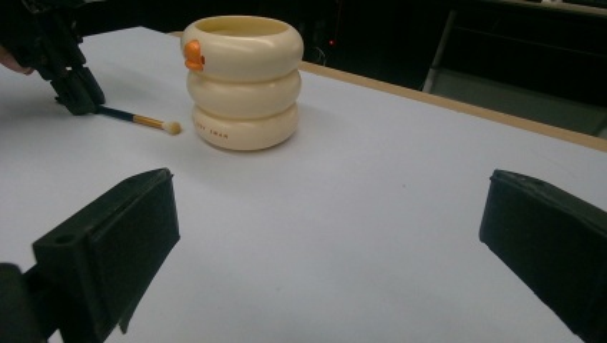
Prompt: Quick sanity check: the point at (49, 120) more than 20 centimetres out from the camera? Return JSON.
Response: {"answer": true}

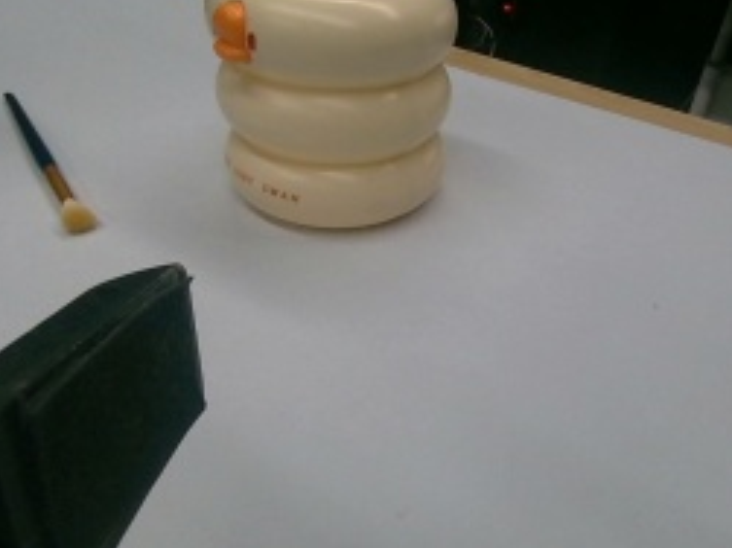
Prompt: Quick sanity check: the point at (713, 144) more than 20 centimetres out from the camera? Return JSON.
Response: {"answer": true}

